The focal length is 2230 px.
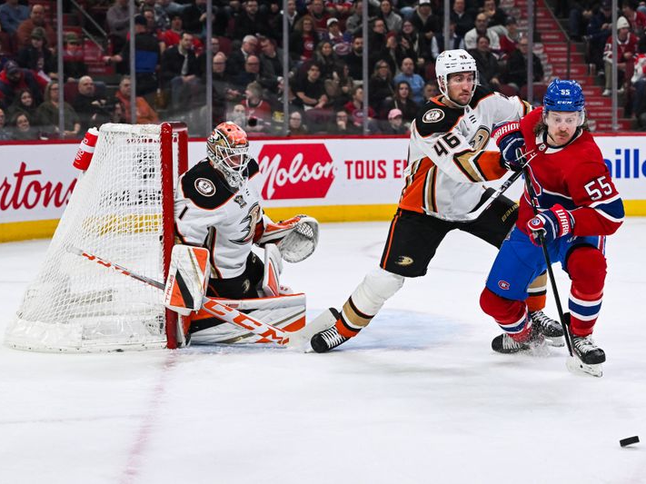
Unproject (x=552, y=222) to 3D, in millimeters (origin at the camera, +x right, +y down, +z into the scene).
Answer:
(746, -65, 7236)

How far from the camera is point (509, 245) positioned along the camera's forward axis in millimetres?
7854

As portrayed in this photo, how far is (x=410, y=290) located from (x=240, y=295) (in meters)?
2.65

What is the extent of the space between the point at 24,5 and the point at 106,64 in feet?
3.28

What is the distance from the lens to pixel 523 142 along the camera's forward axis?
763 cm

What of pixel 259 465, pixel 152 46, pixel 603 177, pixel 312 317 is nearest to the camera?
pixel 259 465

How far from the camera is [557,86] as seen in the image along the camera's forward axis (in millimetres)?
7217

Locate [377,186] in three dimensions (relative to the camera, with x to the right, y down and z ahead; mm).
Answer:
(455, -463, 18624)

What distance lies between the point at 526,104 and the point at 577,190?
4.09ft

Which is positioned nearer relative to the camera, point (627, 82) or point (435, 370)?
point (435, 370)

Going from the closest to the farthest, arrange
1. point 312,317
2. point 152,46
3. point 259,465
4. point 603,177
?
point 259,465 → point 603,177 → point 312,317 → point 152,46

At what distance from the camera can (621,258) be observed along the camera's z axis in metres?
13.8

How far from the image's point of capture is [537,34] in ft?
63.6

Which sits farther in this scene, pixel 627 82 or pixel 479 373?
pixel 627 82

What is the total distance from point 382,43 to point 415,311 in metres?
8.72

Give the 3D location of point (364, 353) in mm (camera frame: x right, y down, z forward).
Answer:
(159, 425, 8468)

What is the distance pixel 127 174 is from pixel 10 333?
796 millimetres

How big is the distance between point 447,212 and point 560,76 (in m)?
11.5

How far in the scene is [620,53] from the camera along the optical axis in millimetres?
19431

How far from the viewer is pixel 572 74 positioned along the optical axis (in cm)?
1967

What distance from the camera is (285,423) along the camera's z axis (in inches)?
255

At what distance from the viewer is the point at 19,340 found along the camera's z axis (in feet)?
28.2

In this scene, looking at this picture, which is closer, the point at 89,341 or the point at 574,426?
the point at 574,426
